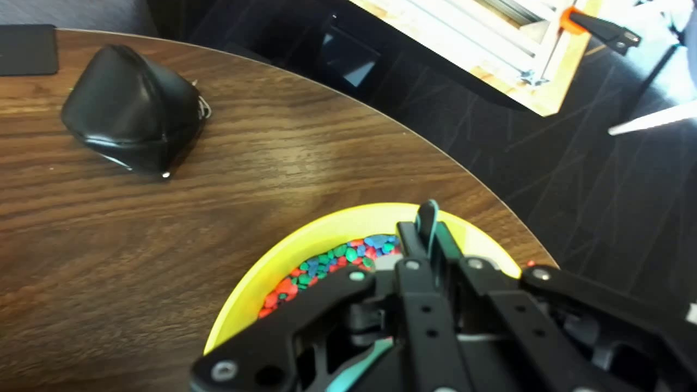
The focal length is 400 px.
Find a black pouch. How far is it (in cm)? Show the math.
Pixel: (130, 109)
Endpoints: (109, 159), (162, 65)
Size in pixels = √((162 − 109)² + (159 − 65)²) = 108 px
Real size ≈ 5.1 cm
Distance from the camera = focal length × real size / size in pixels = 400 × 5.1 / 108 = 18.9 cm
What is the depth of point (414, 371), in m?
0.08
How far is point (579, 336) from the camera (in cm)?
10.9
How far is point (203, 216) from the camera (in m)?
0.23
